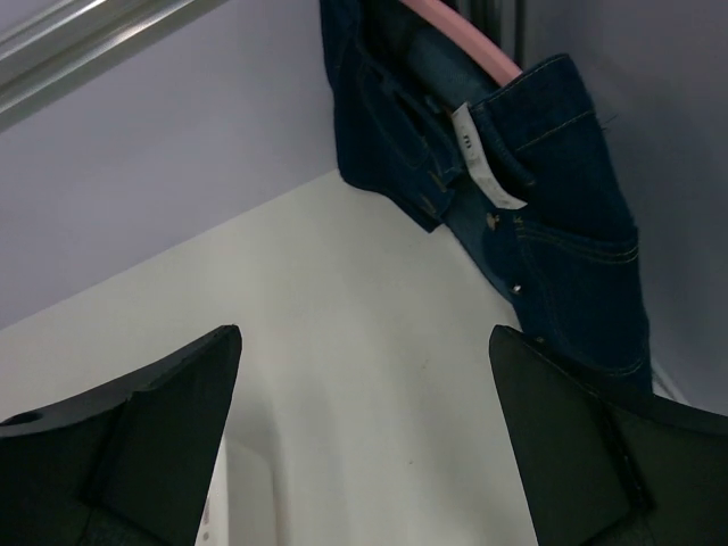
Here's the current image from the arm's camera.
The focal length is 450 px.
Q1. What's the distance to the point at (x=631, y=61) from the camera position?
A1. Somewhere near 0.334 m.

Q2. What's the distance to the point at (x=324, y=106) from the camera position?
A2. Somewhere near 0.703 m.

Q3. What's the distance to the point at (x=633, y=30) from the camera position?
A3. Somewhere near 0.319 m.

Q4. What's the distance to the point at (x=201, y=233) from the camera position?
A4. Somewhere near 0.832 m.

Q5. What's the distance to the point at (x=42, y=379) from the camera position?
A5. Somewhere near 0.776 m.

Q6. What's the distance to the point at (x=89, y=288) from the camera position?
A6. Somewhere near 0.849 m.

